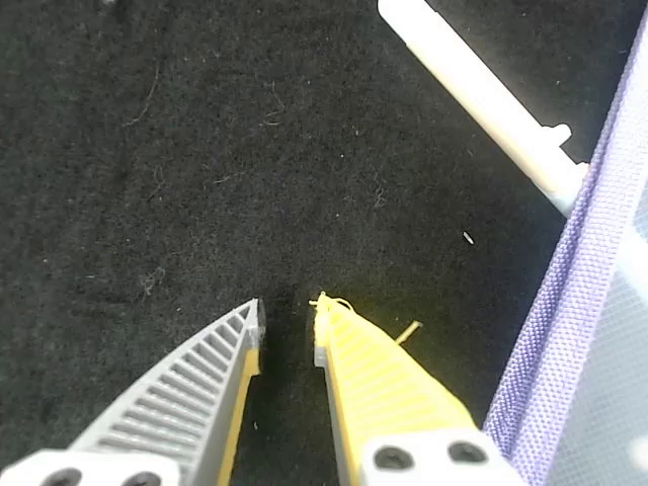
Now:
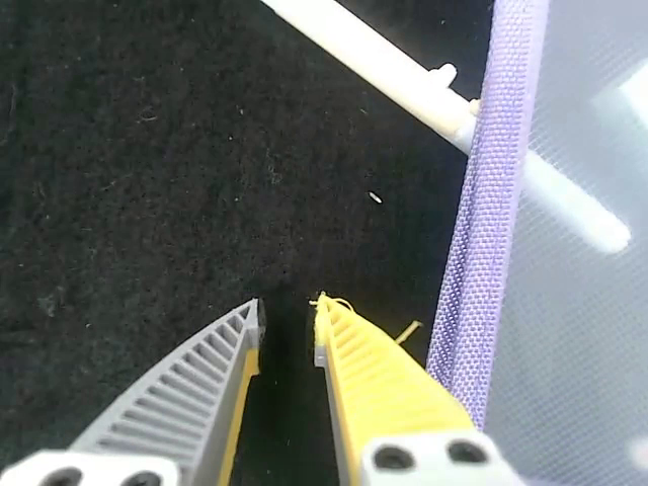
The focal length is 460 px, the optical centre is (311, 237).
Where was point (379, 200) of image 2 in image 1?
[471, 241]
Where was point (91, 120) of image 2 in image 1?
[217, 116]
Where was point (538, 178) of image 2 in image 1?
[626, 248]
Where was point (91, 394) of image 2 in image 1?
hidden
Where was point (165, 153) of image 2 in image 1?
[279, 159]
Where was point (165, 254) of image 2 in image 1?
[262, 255]
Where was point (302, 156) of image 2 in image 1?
[405, 185]
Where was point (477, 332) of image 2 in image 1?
[555, 386]
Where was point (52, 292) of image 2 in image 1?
[152, 271]
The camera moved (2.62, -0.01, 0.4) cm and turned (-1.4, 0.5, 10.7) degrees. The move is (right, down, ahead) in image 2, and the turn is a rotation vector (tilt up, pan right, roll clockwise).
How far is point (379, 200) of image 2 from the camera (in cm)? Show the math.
Same point in image 1: (471, 241)
Lens distortion: small
With the camera's turn undone = (471, 241) rotated by (1.4, -0.5, -10.7) degrees = (464, 200)
Disparity in x = 464 - 379 = 85 px
Pixels from centre = 464 - 311 = 153 px
Depth = (focal length · move right - pixels from centre · move ahead) / disparity = (460 · 2.62 - 153 · 0.4) / 85 = (1205.2 - 61.2) / 85 = 1144 / 85 = 13.5 cm
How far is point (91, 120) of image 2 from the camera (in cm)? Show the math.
Same point in image 1: (217, 116)
Lens distortion: small
With the camera's turn undone = (217, 116) rotated by (1.4, -0.5, -10.7) degrees = (190, 124)
Disparity in x = 190 - 91 = 99 px
Pixels from centre = 190 - 311 = -121 px
Depth = (focal length · move right - pixels from centre · move ahead) / disparity = (460 · 2.62 - (-121) · 0.4) / 99 = (1205.2 - (-48.4)) / 99 = 1253.6 / 99 = 12.7 cm
